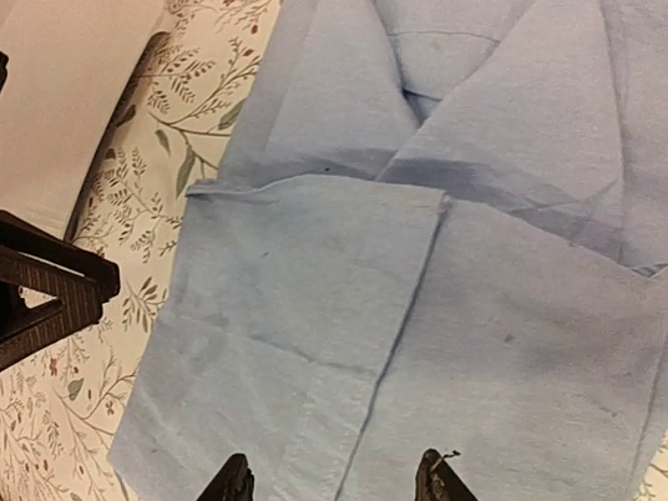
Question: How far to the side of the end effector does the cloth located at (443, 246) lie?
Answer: Measured left/right from the fingertips, the cloth located at (443, 246) sits 45 mm to the right.

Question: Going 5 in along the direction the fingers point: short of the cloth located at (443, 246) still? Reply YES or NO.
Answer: NO

